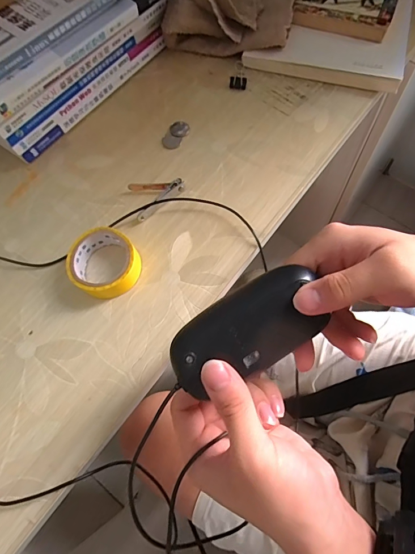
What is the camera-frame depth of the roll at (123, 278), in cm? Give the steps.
Edge pixels: (65, 263), (141, 263)
Real size across the view ≈ 7.0 cm
Size in the image = 141 − 65 = 76 px
Focal length ≈ 350 px
Distance from the camera = focal length × real size ÷ size in the image = 350 × 7.0 ÷ 76 = 32.2 cm
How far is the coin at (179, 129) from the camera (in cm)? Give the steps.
Edge pixels: (168, 129), (189, 129)
Real size across the view ≈ 2.4 cm
Size in the image = 189 − 168 = 21 px
Distance from the camera = focal length × real size ÷ size in the image = 350 × 2.4 ÷ 21 = 40.0 cm
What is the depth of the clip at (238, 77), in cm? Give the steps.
Edge pixels: (240, 61), (237, 90)
Real size across the view ≈ 3.5 cm
Size in the image = √((240 − 237)² + (90 − 61)²) = 29 px
Distance from the camera = focal length × real size ÷ size in the image = 350 × 3.5 ÷ 29 = 42.2 cm
